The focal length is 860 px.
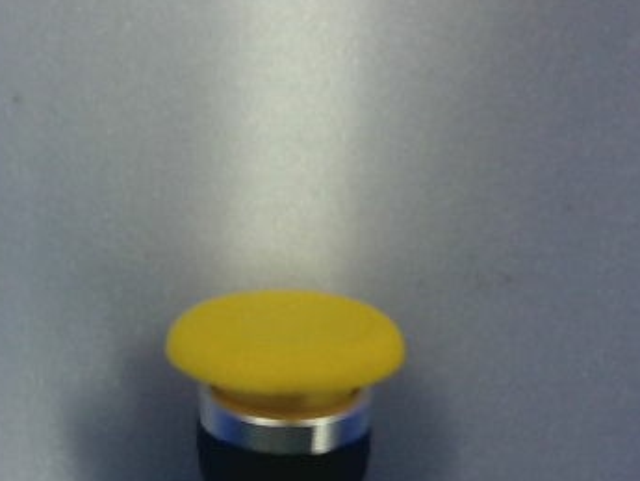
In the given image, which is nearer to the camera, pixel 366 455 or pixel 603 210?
pixel 366 455

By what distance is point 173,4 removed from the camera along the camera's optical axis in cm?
15.3

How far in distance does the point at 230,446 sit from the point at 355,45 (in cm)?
7.5

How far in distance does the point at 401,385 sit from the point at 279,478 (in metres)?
0.041

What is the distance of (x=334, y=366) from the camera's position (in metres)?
0.139

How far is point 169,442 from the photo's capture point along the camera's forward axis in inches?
6.58

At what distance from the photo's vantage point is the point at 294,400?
137 mm

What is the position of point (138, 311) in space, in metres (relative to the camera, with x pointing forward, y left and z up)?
(0.162, 0.035, -0.013)

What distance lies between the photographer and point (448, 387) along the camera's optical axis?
173 millimetres

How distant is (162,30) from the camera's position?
0.154 meters

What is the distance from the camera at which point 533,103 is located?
0.165m

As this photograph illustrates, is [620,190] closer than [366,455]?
No

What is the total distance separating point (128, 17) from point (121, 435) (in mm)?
79

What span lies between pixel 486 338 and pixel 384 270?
24 mm

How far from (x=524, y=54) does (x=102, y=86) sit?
77 mm

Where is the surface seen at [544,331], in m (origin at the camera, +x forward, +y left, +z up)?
(0.173, -0.043, -0.018)

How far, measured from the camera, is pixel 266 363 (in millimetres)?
137

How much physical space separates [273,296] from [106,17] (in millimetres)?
59

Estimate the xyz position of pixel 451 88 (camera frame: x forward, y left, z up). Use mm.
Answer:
(163, -24, 28)

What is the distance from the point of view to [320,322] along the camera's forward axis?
5.99 inches
